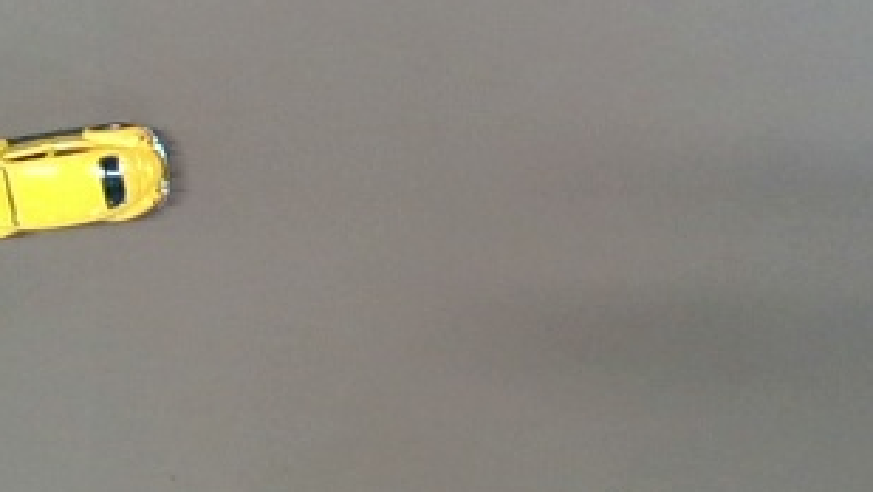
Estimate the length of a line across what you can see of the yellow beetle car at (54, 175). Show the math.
Actual size ~ 4.3 cm
Edges: (49, 135), (62, 224)
Size in pixels = sqrt((62 - 49)**2 + (224 - 135)**2) = 90 px
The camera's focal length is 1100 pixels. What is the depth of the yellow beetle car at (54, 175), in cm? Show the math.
Distance from the camera = focal length * actual size / size in pixels = 1100 * 4.3 / 90 = 52.6 cm
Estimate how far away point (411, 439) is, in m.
0.576
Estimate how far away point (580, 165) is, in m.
0.546
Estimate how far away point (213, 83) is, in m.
0.537
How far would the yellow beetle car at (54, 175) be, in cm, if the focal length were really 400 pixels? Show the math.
Distance from the camera = focal length * actual size / size in pixels = 400 * 4.3 / 90 = 19.1 cm
